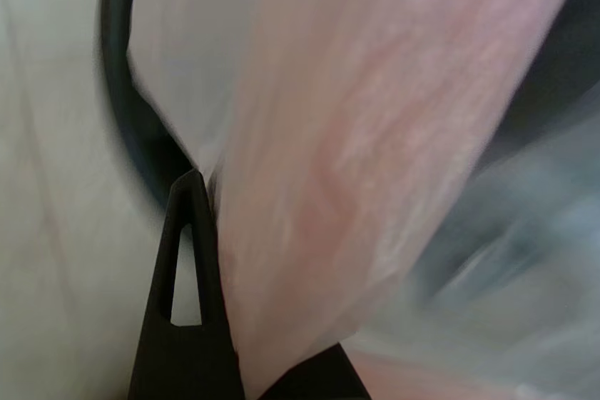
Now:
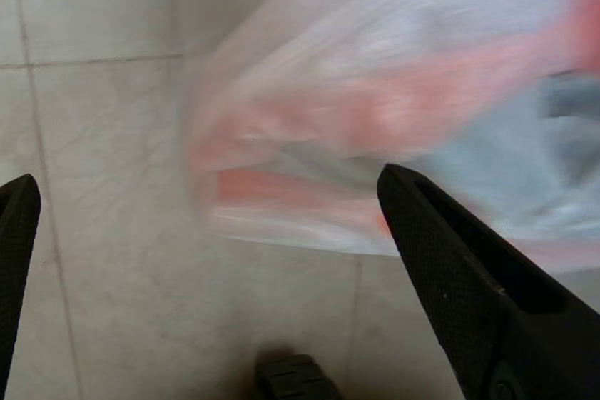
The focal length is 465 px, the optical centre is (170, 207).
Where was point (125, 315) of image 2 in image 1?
[113, 270]
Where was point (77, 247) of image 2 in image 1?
[67, 212]
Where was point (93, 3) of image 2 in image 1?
out of view
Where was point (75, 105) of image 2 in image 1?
[58, 88]
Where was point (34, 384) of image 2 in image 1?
[37, 328]
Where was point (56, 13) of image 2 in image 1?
[36, 6]
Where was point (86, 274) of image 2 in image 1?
[76, 235]
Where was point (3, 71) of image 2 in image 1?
out of view
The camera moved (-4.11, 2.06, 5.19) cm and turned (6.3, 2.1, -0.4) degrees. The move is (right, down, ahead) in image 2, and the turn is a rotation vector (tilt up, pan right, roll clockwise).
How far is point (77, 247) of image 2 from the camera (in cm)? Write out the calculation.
Match in image 1: (67, 212)
Lens distortion: small
Without the rotation = (67, 212) rotated by (-6.3, -2.1, 0.4) degrees = (48, 263)
Shift in x = 48 - 77 = -29 px
Pixels from centre = 48 - 170 = -122 px
Depth = (focal length * move right - pixels from centre * move ahead) / shift = (465 * (-4.11) - (-122) * 5.19) / (-29) = (-1911.15 - (-633.18)) / (-29) = -1277.97 / (-29) = 44.1 cm
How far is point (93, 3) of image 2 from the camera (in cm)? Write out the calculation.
Match in image 1: out of view, so can't triangulate
Depth by eye ≈ 35.9 cm
